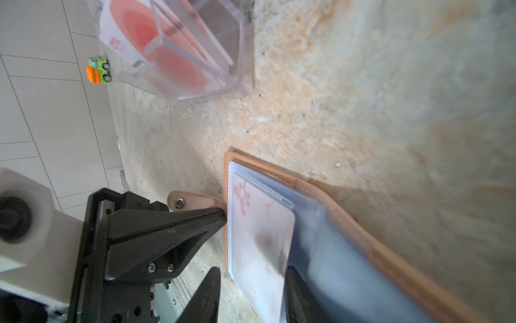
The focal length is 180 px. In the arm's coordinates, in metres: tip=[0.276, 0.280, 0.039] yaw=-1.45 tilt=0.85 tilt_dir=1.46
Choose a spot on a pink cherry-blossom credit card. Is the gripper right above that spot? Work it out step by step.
Pink cherry-blossom credit card: at (260, 237)
Going straight down, the gripper lands at: (278, 254)
Gap right in the image: about -0.016 m
Gap up in the image: about 0.003 m
Image right, in the arm's axes = (cos(yaw), sin(yaw)) = (cos(-1.45), sin(-1.45)) = (0.121, -0.993)
Image up, in the arm's axes = (-sin(yaw), cos(yaw)) = (0.993, 0.121)
Move = gap right * image right + gap up * image up = -0.016 * (0.121, -0.993) + 0.003 * (0.993, 0.121) = (0.001, 0.016) m
Target = tip + move = (0.276, 0.280) + (0.001, 0.016) = (0.277, 0.296) m
Length of the move = sqrt(0.001^2 + 0.016^2) = 0.016 m
Lined up (within 0.02 m)? 0.016 < 0.02, so yes
